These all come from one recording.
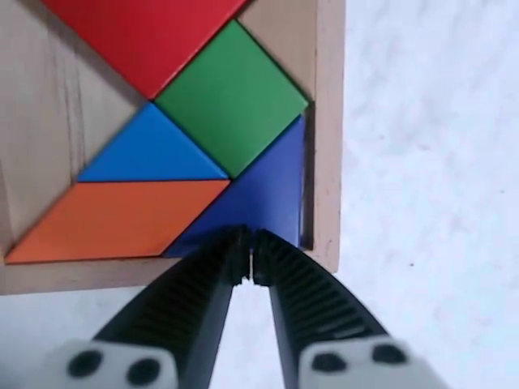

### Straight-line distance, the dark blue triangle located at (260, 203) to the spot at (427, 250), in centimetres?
around 6.8 cm

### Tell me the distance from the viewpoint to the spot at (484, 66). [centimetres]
around 13.2 cm

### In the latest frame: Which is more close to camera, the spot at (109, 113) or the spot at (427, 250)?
the spot at (109, 113)

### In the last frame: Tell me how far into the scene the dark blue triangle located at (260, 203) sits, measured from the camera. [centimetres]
around 12.2 cm

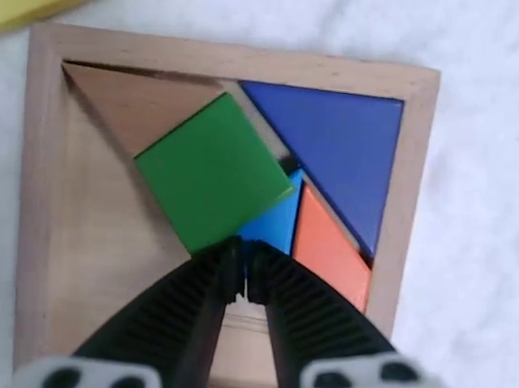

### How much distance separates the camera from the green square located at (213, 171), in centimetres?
around 11.7 cm

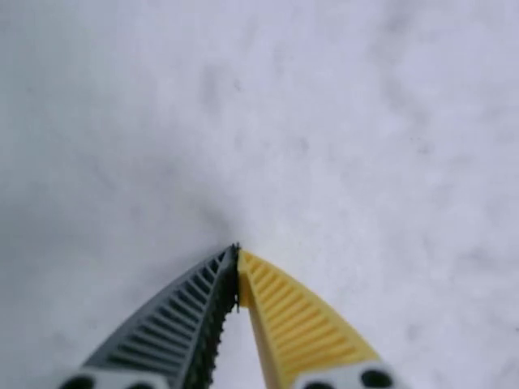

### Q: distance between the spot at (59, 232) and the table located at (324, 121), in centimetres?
around 9.8 cm

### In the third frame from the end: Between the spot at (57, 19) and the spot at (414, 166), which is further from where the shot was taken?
the spot at (414, 166)

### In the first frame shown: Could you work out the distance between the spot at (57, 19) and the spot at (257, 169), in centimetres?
around 7.5 cm

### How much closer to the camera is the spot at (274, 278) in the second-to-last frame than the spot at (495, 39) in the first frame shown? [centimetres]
2.4 cm

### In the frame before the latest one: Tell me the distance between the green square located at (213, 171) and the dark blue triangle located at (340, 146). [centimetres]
around 3.7 cm

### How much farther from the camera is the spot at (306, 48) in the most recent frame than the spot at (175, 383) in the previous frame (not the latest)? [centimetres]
3.1 cm

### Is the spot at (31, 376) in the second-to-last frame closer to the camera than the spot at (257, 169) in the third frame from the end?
yes

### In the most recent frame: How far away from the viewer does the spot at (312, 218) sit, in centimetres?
around 12.2 cm

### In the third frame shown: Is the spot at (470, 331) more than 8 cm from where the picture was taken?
yes

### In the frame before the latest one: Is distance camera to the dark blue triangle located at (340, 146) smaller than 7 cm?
no

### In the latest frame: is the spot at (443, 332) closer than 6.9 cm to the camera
no

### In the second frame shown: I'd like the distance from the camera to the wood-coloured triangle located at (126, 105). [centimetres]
around 11.7 cm

